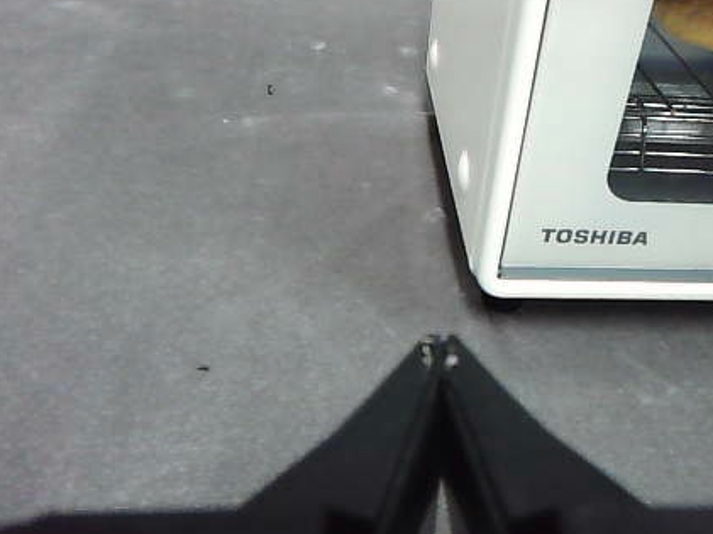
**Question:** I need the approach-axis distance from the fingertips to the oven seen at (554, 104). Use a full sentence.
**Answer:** The approach-axis offset between the TCP and the oven seen at (554, 104) is 14.2 cm.

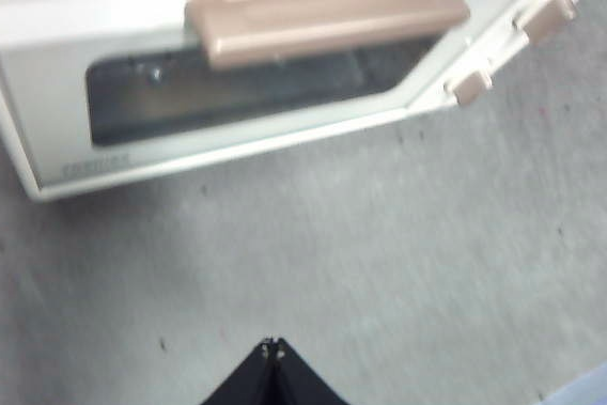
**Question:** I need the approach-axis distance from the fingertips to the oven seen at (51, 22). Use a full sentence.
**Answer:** The approach-axis offset between the TCP and the oven seen at (51, 22) is 9.6 cm.

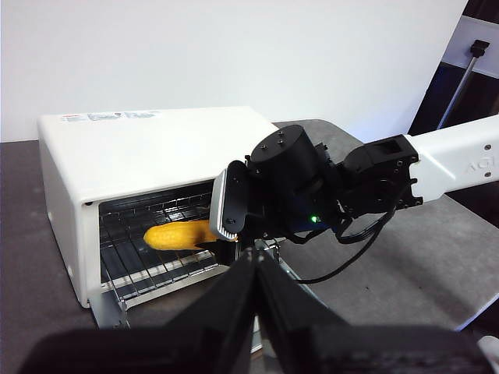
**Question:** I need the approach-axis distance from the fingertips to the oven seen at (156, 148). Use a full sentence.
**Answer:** The approach-axis offset between the TCP and the oven seen at (156, 148) is 35.6 cm.

